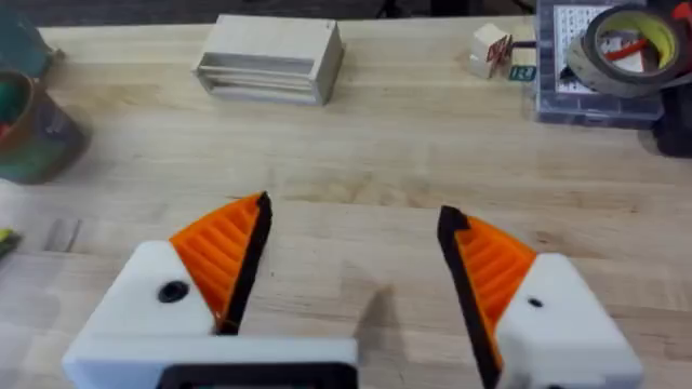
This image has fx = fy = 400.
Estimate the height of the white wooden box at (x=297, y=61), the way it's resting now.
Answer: about 0.054 m
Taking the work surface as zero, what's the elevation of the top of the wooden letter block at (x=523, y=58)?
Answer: about 0.030 m
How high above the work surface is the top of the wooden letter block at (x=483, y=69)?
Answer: about 0.026 m
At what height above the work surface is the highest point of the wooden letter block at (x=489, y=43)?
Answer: about 0.059 m
